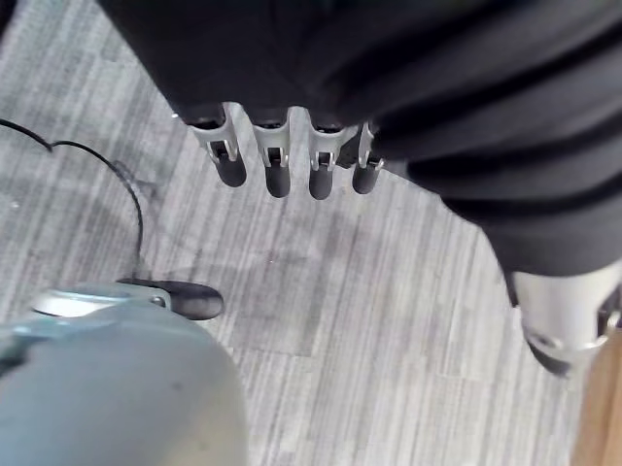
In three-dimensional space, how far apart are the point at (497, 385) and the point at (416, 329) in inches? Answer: 13.1 in
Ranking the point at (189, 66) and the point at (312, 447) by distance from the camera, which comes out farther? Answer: The point at (312, 447)
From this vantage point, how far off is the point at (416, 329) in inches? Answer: 30.9 in
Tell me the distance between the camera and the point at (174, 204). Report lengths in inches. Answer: 24.2 in
